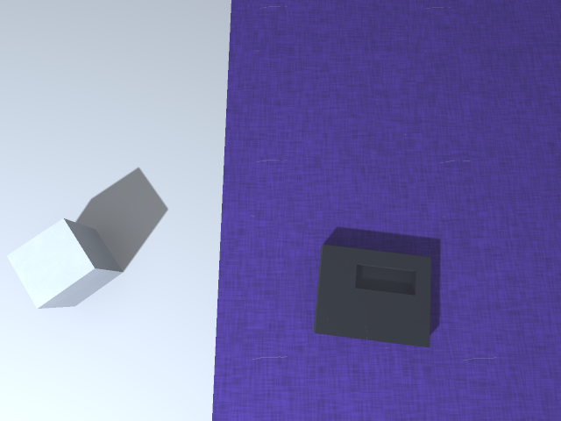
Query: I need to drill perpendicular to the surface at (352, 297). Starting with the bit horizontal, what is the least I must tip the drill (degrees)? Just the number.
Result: 90
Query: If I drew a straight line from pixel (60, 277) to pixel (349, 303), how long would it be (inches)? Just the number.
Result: 8.4
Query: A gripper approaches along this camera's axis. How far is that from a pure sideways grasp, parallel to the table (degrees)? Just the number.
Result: 77
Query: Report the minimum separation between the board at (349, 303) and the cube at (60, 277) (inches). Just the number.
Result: 6.4
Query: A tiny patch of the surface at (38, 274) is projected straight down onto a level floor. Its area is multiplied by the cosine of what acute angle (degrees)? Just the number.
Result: 0
